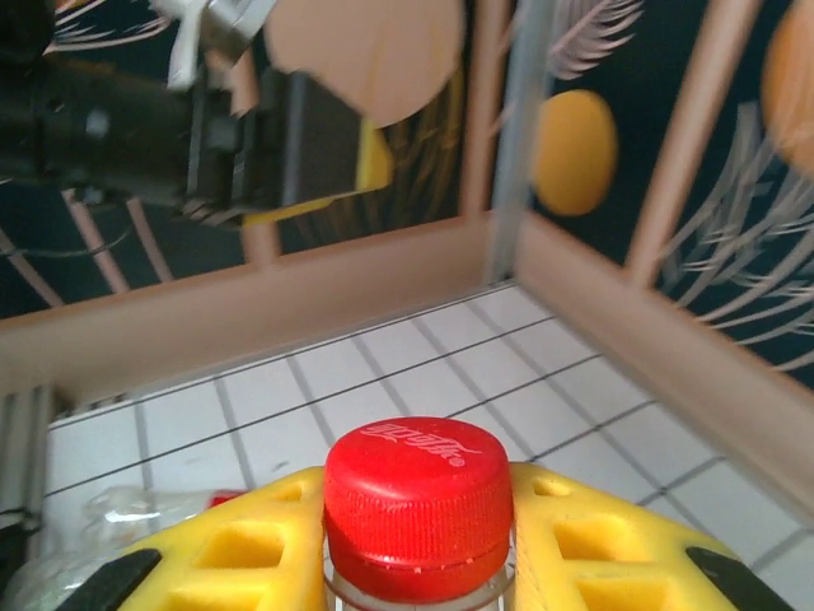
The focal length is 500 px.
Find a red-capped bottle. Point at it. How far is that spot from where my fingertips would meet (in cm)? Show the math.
Where the fingertips would meet: pixel (417, 496), depth ≈ 9.3 cm
Red-capped bottle: pixel (419, 489), depth ≈ 6.8 cm
Ahead = object depth - fingertip depth = 6.8 - 9.3 = -2.5 cm
Right of the fingertips ≈ 0.0 cm
Down from the fingertips ≈ -1.0 cm
Straight-line distance = sqrt(ahead^2 + right^2 + down^2) = sqrt((-2.5)^2 + 0.0^2 + (-1.0)^2) = 2.7 cm
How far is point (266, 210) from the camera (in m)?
0.22
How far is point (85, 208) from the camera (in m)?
0.57
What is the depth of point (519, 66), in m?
0.72
